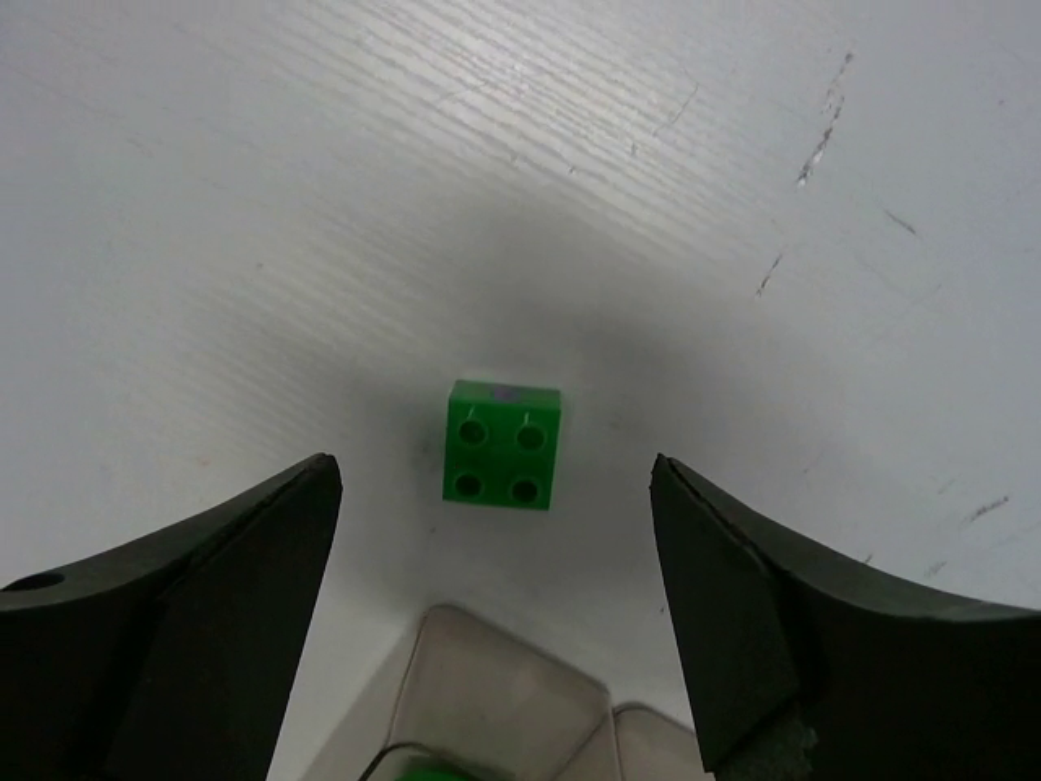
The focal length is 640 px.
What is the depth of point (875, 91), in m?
0.166
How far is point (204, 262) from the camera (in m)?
0.184
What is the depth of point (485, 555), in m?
0.211
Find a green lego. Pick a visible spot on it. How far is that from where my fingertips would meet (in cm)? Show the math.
Where the fingertips would meet: at (493, 471), depth ≈ 14.9 cm
Green lego: at (505, 427), depth ≈ 17.6 cm
Ahead = object depth - fingertip depth = 17.6 - 14.9 = 2.7 cm
Right of the fingertips ≈ 0.2 cm
Down from the fingertips ≈ -0.9 cm
Straight-line distance = sqrt(ahead^2 + right^2 + down^2) = sqrt(2.7^2 + 0.2^2 + (-0.9)^2) = 2.9 cm
